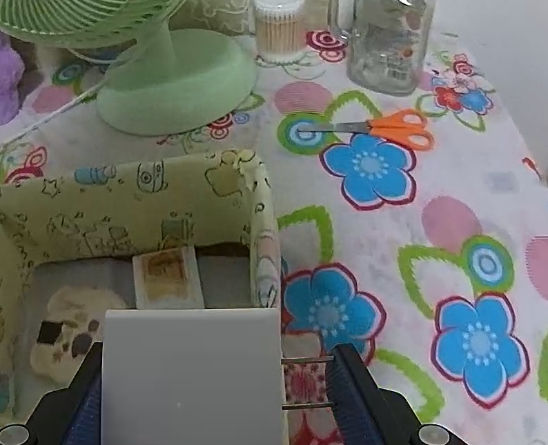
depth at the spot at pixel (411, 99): 16.0 inches.
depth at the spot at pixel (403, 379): 10.0 inches.
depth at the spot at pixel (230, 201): 10.0 inches.
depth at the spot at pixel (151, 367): 3.7 inches.
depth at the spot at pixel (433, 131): 15.0 inches.
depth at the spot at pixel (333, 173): 13.8 inches.
